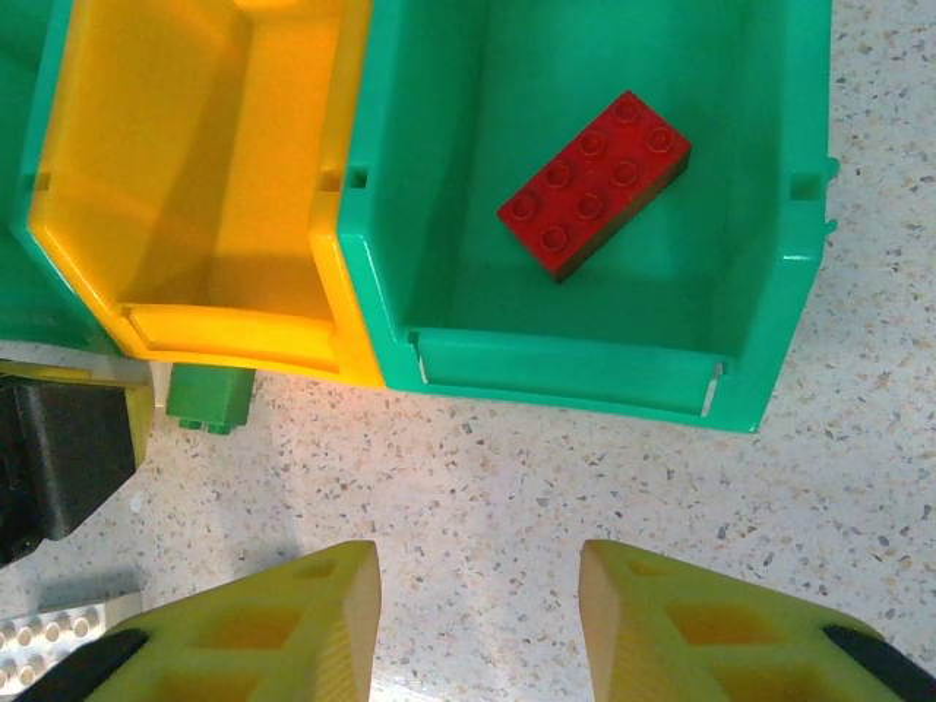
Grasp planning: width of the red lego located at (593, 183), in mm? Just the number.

34

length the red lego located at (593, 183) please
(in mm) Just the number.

64

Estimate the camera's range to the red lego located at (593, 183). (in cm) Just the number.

20.0

